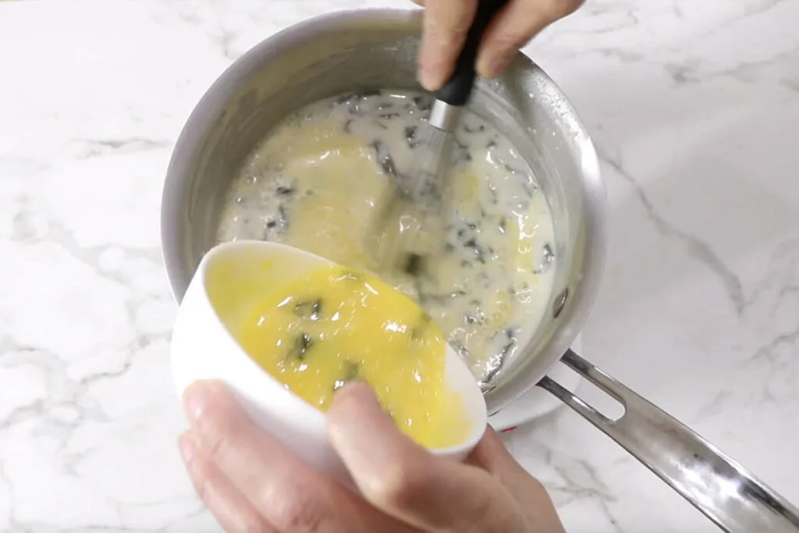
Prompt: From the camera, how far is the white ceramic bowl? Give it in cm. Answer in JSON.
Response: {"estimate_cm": 42.0}

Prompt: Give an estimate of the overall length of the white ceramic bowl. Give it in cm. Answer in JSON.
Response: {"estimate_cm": 12.3}

